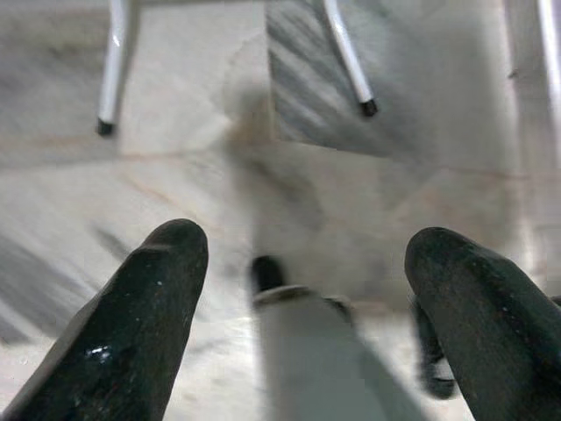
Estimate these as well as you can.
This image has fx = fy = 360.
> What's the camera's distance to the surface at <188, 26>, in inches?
Approx. 26.3 inches
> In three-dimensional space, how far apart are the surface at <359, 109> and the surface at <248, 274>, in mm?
Approx. 377 millimeters
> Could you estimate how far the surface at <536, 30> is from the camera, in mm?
Approx. 647 millimeters
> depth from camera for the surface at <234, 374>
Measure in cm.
Approx. 62.7 centimeters
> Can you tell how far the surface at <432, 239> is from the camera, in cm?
Approx. 9.1 centimeters
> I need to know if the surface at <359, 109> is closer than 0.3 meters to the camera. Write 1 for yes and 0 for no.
0
